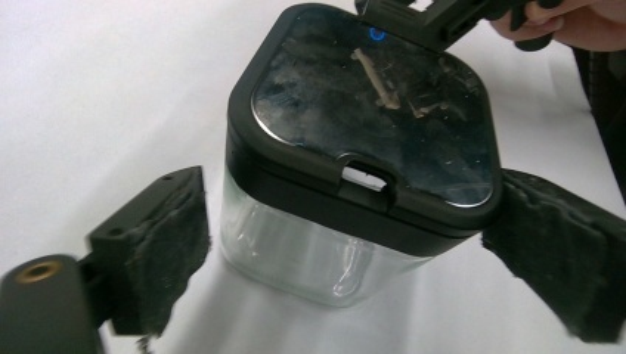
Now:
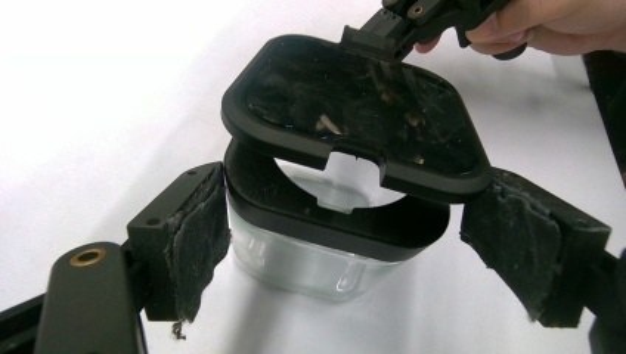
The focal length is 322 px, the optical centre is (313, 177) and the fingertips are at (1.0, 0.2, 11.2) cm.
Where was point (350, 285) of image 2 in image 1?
[349, 289]
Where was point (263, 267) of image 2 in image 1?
[253, 262]
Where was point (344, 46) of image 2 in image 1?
[368, 21]
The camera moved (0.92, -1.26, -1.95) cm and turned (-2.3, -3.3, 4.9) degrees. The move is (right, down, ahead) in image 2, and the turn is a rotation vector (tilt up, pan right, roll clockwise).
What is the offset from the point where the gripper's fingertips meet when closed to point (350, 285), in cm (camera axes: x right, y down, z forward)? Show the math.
In image 1: (349, 289)
Lens distortion: small
With the camera's turn undone = (349, 289) rotated by (2.3, 3.3, -4.9) degrees = (376, 271)
Shift in x = 376 - 350 = 26 px
Pixels from centre = 376 - 313 = 63 px
Depth = (focal length * move right - pixels from centre * move ahead) / shift = (322 * 0.92 - 63 * (-1.95)) / 26 = (296.24 - (-122.85)) / 26 = 419.09 / 26 = 16.1 cm
Right of the camera = (x - centre x) * depth / focal length = (350 - 313) * 16.1 / 322 = 1.9 cm
Down from the camera = (y - centre y) * depth / focal length = (285 - 177) * 16.1 / 322 = 5.4 cm
Offset = (right, down, depth) - fingertips = (1.9, 5.4, 16.1) - (1.0, 0.2, 11.2) = (0.9, 5.2, 4.9) cm
Between the fingers? no
